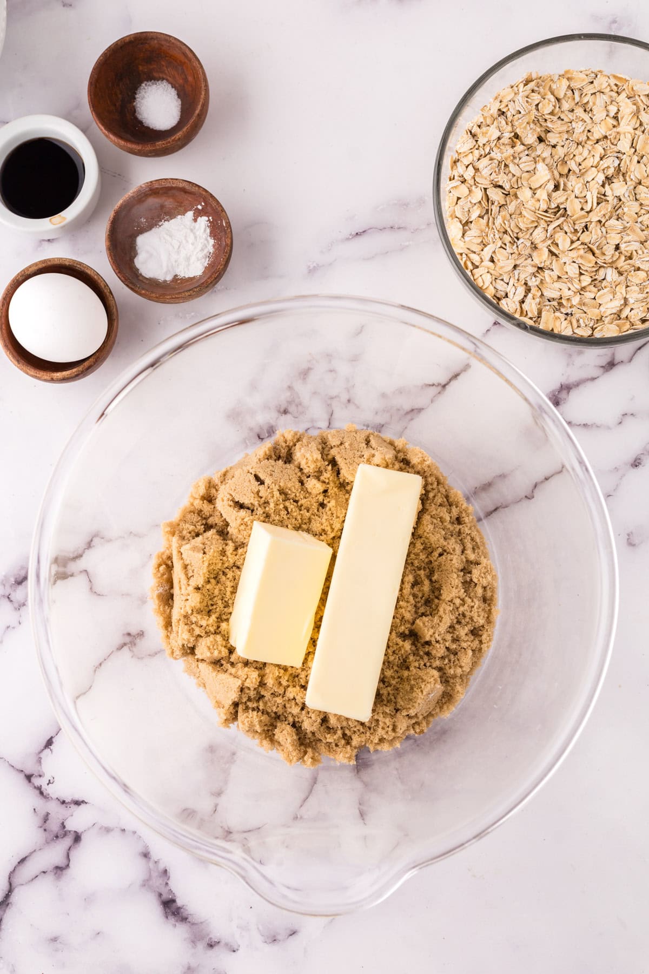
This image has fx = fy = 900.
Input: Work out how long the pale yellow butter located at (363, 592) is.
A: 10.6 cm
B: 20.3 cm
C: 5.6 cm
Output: A
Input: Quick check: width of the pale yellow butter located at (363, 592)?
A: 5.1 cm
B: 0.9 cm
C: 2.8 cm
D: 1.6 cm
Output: C
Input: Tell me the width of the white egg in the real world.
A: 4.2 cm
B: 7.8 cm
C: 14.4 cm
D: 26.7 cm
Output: A
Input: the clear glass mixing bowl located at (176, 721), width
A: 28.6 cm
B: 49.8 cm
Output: A
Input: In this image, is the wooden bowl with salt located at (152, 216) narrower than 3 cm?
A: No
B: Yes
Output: A
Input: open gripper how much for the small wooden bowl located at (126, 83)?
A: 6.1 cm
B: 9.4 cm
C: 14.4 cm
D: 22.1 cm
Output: A
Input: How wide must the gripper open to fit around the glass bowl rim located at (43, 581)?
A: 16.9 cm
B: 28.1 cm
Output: B
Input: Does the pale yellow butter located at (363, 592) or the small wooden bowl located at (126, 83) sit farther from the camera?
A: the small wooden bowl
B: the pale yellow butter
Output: A
